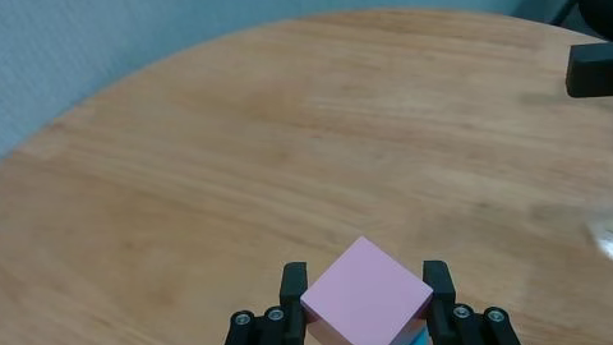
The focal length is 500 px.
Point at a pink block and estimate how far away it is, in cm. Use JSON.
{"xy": [367, 303], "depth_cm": 14.6}
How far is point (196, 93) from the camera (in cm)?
39.0
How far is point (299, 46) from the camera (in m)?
0.406
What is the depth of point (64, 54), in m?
0.387
